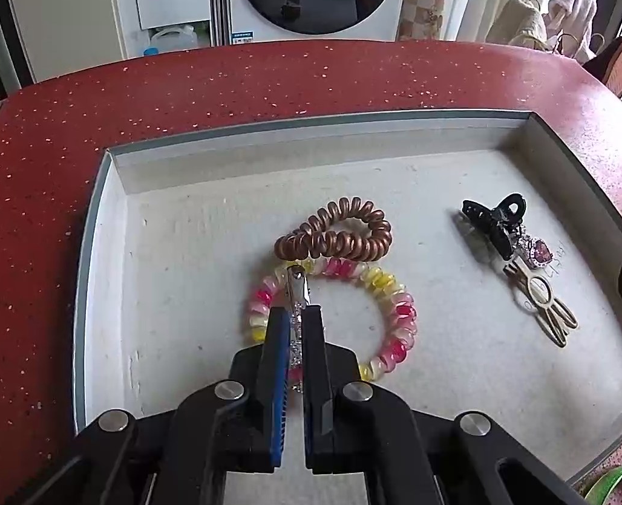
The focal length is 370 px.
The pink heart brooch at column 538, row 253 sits 18 cm from the camera.
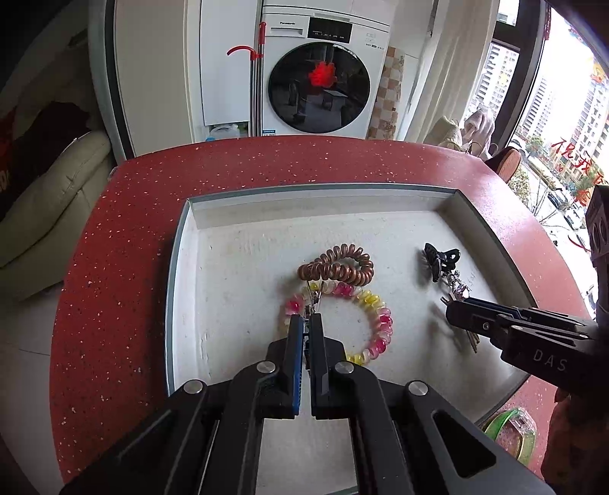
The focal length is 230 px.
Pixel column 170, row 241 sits 19 cm from the camera.
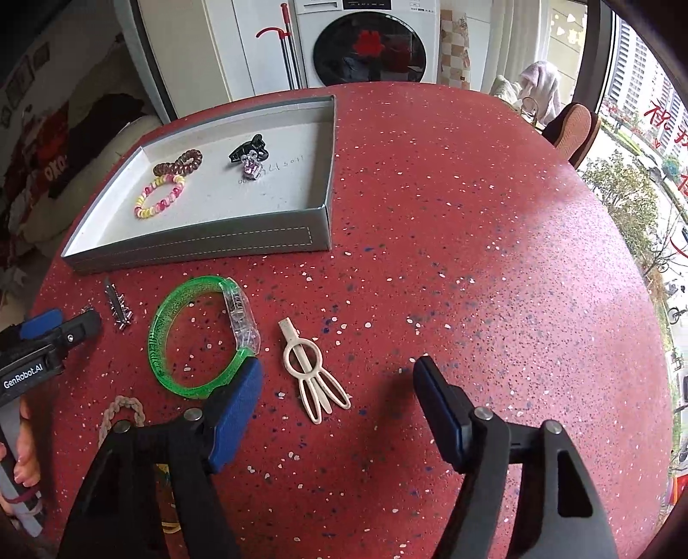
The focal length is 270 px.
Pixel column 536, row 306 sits 13 cm from the camera.
